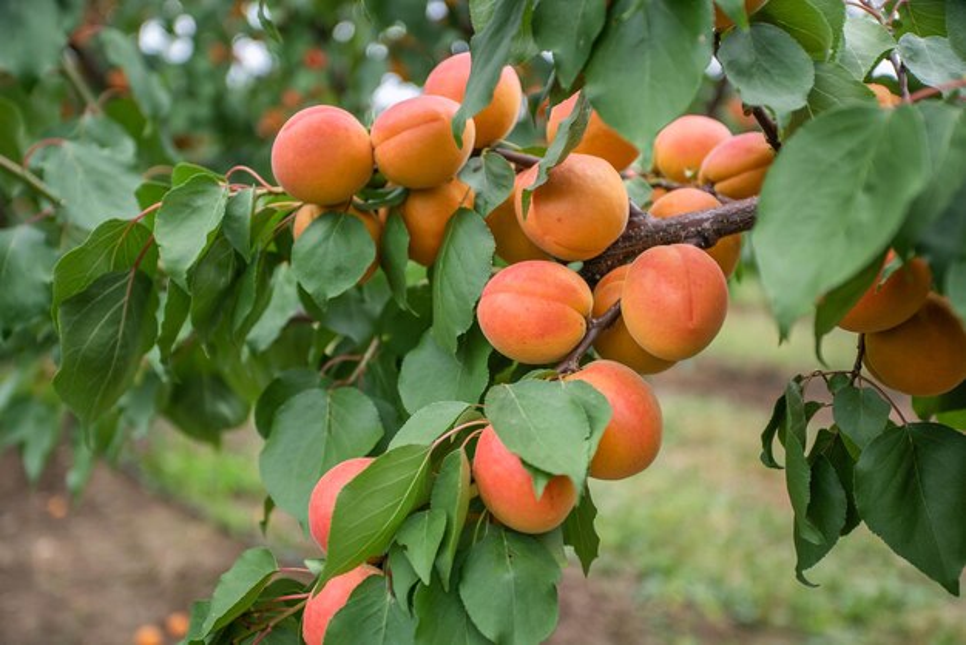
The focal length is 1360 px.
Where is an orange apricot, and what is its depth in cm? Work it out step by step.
Location: (675, 301)
Opposite edges: (668, 360), (679, 244)
Apparent span = sqrt((679 - 668)^2 + (360 - 244)^2) = 117 px
Physical span: about 5.0 cm
Distance = focal length * physical span / apparent span = 1360 * 5.0 / 117 = 58.1 cm
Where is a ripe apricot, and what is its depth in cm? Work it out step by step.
Location: (624, 422)
Opposite edges: (613, 361), (631, 474)
Apparent span = sqrt((631 - 613)^2 + (474 - 361)^2) = 114 px
Physical span: about 4.8 cm
Distance = focal length * physical span / apparent span = 1360 * 4.8 / 114 = 57.3 cm
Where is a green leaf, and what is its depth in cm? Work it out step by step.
Location: (834, 195)
Opposite edges: (770, 301), (898, 108)
Apparent span = sqrt((898 - 770)^2 + (301 - 108)^2) = 232 px
Physical span: about 7.8 cm
Distance = focal length * physical span / apparent span = 1360 * 7.8 / 232 = 45.7 cm
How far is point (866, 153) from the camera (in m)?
0.459
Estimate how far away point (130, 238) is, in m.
0.688
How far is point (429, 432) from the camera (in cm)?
56.0
